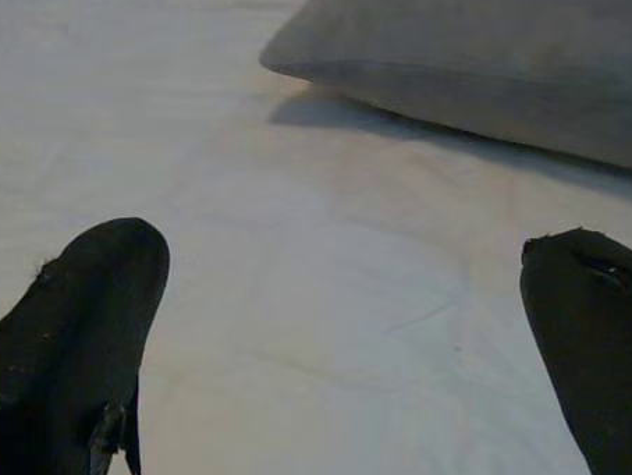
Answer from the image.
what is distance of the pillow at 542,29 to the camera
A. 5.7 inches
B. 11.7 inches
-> B. 11.7 inches
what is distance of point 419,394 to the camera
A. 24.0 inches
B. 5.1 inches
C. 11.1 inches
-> C. 11.1 inches
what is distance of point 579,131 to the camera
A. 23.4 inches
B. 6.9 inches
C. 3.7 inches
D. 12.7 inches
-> D. 12.7 inches
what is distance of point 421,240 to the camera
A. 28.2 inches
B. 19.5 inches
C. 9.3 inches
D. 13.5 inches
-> D. 13.5 inches
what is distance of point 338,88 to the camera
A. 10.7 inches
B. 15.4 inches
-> B. 15.4 inches
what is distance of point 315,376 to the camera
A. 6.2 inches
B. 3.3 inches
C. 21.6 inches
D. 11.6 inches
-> D. 11.6 inches
